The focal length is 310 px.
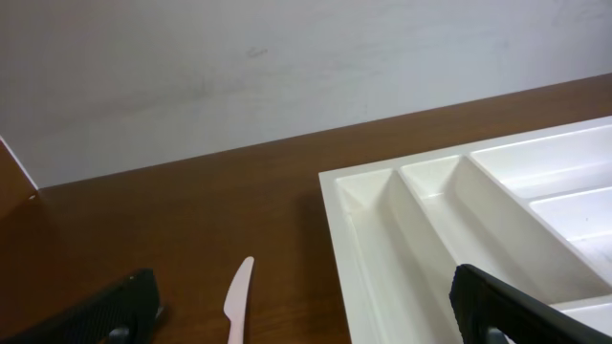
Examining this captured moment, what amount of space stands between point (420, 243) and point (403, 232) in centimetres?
3.6

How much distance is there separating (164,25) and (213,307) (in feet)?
1.526

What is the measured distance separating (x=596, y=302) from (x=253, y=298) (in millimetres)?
264

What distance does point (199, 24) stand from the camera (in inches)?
20.65

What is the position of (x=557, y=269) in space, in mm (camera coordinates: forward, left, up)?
(239, -195, -76)

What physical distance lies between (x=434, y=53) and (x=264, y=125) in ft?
1.139

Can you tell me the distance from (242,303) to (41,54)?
56.7 cm

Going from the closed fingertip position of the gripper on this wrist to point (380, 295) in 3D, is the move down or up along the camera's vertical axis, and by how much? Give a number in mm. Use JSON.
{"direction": "down", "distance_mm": 78}

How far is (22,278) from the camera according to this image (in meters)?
0.398

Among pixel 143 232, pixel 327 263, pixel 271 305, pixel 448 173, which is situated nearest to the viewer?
pixel 271 305

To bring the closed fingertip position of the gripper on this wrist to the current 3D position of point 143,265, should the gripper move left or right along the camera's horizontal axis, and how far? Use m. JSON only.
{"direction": "left", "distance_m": 0.199}

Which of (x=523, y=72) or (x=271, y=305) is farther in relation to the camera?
(x=523, y=72)

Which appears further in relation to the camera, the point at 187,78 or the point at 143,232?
the point at 187,78

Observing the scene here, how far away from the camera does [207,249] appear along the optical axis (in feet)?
1.246

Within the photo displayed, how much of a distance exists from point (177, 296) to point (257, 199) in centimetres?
17.3

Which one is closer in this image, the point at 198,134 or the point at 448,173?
the point at 448,173

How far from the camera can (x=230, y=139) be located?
62.2 cm

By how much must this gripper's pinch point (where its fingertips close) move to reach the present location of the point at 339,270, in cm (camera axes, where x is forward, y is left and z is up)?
(15.7, -2.8, -4.6)

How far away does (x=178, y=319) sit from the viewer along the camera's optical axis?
0.982ft

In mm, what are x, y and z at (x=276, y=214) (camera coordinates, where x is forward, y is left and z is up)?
(415, 40, -55)

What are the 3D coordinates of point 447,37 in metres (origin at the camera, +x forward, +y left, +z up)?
(0.558, -0.254, 0.245)

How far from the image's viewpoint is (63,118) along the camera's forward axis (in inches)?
22.96

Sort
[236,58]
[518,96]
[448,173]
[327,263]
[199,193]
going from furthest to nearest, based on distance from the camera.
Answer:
1. [518,96]
2. [236,58]
3. [199,193]
4. [448,173]
5. [327,263]

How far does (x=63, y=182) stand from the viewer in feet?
2.113

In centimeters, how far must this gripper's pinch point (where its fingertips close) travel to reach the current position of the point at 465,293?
4.7

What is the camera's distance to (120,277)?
1.199 feet

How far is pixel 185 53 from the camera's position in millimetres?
544
